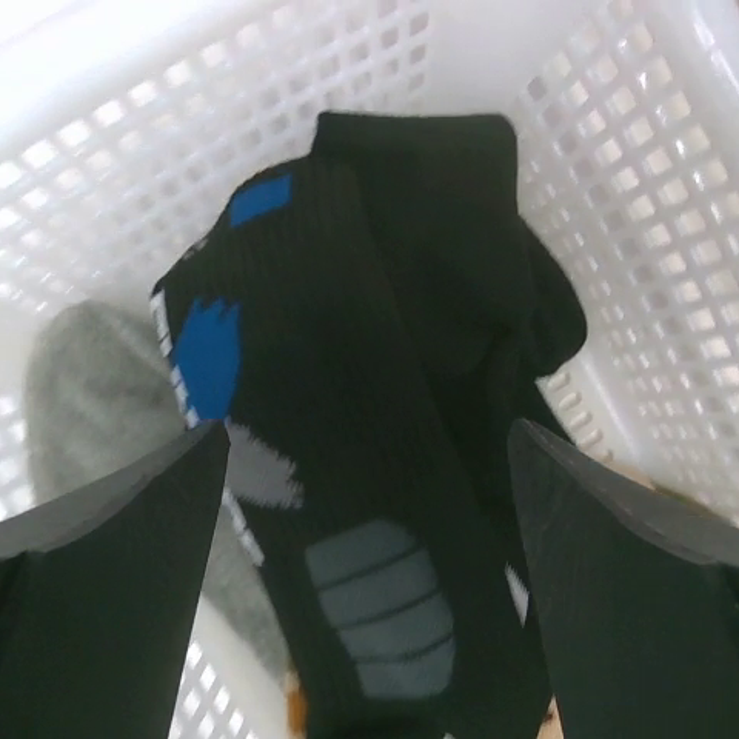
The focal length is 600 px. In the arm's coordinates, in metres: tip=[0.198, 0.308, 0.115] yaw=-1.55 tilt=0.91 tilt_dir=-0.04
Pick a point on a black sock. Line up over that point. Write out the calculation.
Black sock: pixel (382, 385)
Where the gripper would land: (353, 435)
Gap right in the image ≈ 0.009 m
Gap up in the image ≈ 0.017 m
Image right, in the arm's axes = (cos(yaw), sin(yaw)) = (cos(-1.55), sin(-1.55)) = (0.021, -1.000)
Image up, in the arm's axes = (-sin(yaw), cos(yaw)) = (1.000, 0.021)
Move = gap right * image right + gap up * image up = 0.009 * (0.021, -1.000) + 0.017 * (1.000, 0.021) = (0.017, -0.009) m
Goal = tip + move = (0.198, 0.308) + (0.017, -0.009) = (0.215, 0.299) m
Length of the move = sqrt(0.017^2 + (-0.009)^2) = 0.019 m
Lined up before moving (within 0.02 m)? 0.019 < 0.02, so yes
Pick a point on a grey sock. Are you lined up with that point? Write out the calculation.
Grey sock: pixel (97, 385)
Where the gripper would land: (353, 435)
Gap right in the image ≈ -0.090 m
Gap up in the image ≈ 0.017 m
Image right, in the arm's axes = (cos(yaw), sin(yaw)) = (cos(-1.55), sin(-1.55)) = (0.021, -1.000)
Image up, in the arm's axes = (-sin(yaw), cos(yaw)) = (1.000, 0.021)
Move = gap right * image right + gap up * image up = -0.090 * (0.021, -1.000) + 0.017 * (1.000, 0.021) = (0.015, 0.090) m
Goal = tip + move = (0.198, 0.308) + (0.015, 0.090) = (0.213, 0.398) m
Length of the move = sqrt(0.015^2 + 0.090^2) = 0.091 m
Lined up (within 0.02 m)? 0.091 >= 0.02, so no
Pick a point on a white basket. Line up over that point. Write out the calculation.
White basket: pixel (675, 200)
Where the gripper would land: (353, 435)
Gap right in the image ≈ 0.097 m
Gap up in the image ≈ 0.073 m
Image right, in the arm's axes = (cos(yaw), sin(yaw)) = (cos(-1.55), sin(-1.55)) = (0.021, -1.000)
Image up, in the arm's axes = (-sin(yaw), cos(yaw)) = (1.000, 0.021)
Move = gap right * image right + gap up * image up = 0.097 * (0.021, -1.000) + 0.073 * (1.000, 0.021) = (0.075, -0.095) m
Goal = tip + move = (0.198, 0.308) + (0.075, -0.095) = (0.273, 0.213) m
Length of the move = sqrt(0.075^2 + (-0.095)^2) = 0.121 m
Lined up before moving (within 0.02 m)? 0.121 >= 0.02, so no
